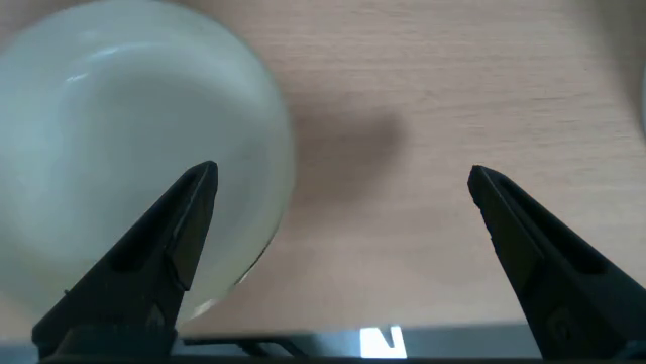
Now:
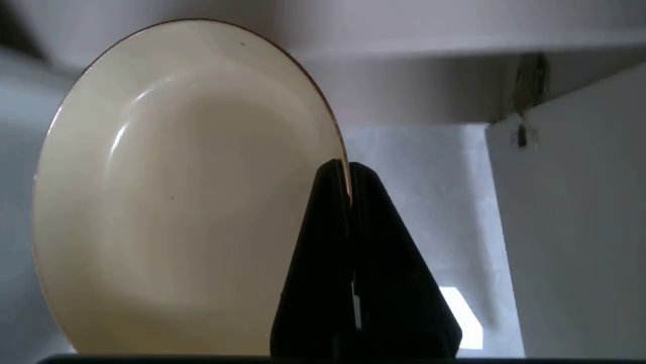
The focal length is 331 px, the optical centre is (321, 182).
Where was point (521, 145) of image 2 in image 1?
hidden
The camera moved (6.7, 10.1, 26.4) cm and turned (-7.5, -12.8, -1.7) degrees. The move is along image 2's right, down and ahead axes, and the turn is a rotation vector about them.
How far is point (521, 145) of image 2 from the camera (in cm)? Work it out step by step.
Match in image 1: hidden, so can't triangulate
Estimated depth: about 39.9 cm
